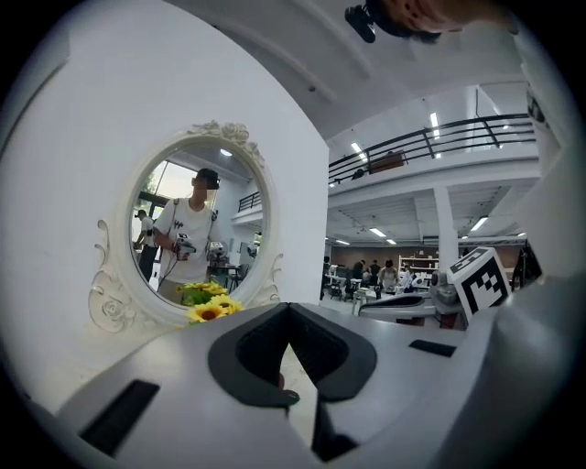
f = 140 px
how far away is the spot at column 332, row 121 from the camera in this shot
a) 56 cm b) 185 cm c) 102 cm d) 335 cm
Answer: d) 335 cm
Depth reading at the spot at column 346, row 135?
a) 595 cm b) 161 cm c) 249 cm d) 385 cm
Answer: d) 385 cm
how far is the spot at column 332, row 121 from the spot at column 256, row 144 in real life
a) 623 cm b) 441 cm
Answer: b) 441 cm
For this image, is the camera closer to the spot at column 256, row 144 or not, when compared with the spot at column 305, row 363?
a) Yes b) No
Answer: b) No
